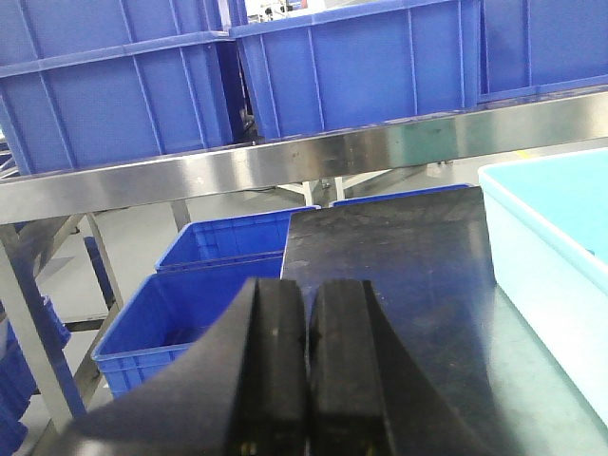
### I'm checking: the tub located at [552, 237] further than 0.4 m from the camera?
No.

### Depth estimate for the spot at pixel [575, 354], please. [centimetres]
It's about 27.5 cm away.

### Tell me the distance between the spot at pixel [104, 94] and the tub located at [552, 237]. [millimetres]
Roughly 603 mm in a straight line.

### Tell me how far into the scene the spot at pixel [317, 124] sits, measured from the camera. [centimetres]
The spot at pixel [317, 124] sits about 68.4 cm away.

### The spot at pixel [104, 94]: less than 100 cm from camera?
Yes.

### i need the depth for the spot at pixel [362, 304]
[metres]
Estimated at 0.101 m.

